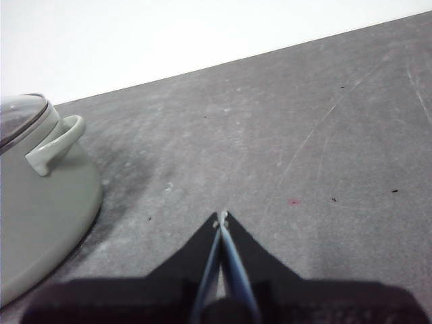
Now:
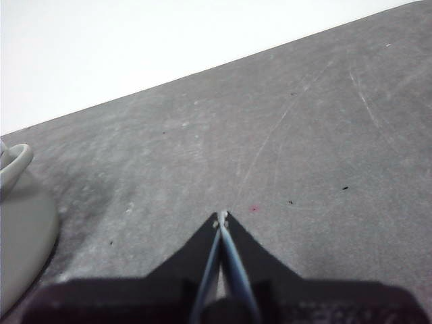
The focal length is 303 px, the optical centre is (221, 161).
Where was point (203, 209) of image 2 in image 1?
[241, 197]
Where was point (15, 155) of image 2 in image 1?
[69, 126]
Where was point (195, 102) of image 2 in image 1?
[238, 89]
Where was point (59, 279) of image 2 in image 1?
[99, 247]
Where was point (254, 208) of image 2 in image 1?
[293, 202]
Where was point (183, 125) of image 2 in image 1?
[225, 111]
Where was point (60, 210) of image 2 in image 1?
[103, 182]
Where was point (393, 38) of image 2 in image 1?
out of view
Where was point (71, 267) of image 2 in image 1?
[111, 237]
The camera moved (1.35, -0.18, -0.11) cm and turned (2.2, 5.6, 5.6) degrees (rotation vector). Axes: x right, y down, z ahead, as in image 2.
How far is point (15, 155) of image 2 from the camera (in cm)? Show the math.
Same point in image 1: (69, 126)
Lens distortion: small
Without the rotation = (69, 126) rotated by (-2.2, -5.6, -5.6) degrees = (28, 153)
Parallax in x = 28 − 15 = 13 px
Pixels from centre = 28 − 221 = -193 px
Depth = (focal length × move right − pixels from centre × move ahead) ÷ parallax = (303 × 1.35 − (-193) × (-0.11)) ÷ 13 = (409.05 − 21.23) ÷ 13 = 387.82 ÷ 13 = 29.8 cm
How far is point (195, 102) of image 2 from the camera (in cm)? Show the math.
Same point in image 1: (238, 89)
Lens distortion: small
Without the rotation = (238, 89) rotated by (-2.2, -5.6, -5.6) degrees = (202, 101)
Parallax in x = 202 − 195 = 7 px, too small to triangulate
Estimated depth ≈ 58.2 cm
